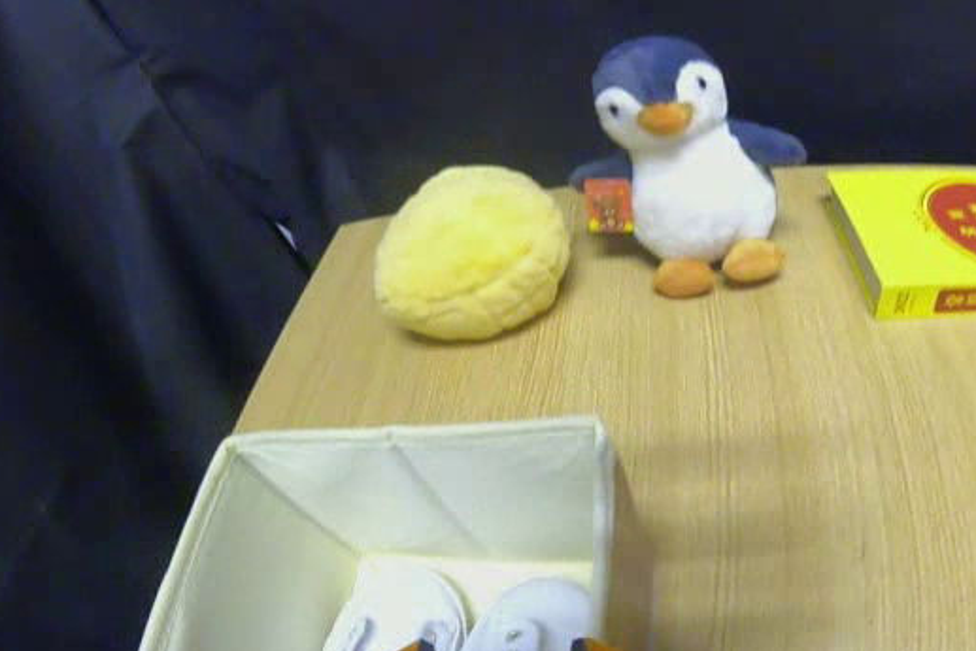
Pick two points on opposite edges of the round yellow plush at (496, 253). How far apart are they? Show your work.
Real span ≈ 15.2 cm
Edges: (376, 253), (569, 253)
Apparent span = 569 − 376 = 193 px
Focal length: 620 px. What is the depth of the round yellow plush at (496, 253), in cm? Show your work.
Distance = focal length × real span ÷ apparent span = 620 × 15.2 ÷ 193 = 48.8 cm
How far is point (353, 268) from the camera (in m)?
0.690
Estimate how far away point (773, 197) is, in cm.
44.0
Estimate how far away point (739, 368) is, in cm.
43.0
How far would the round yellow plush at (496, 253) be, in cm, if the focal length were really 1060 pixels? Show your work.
Distance = focal length × real span ÷ apparent span = 1060 × 15.2 ÷ 193 = 83.5 cm
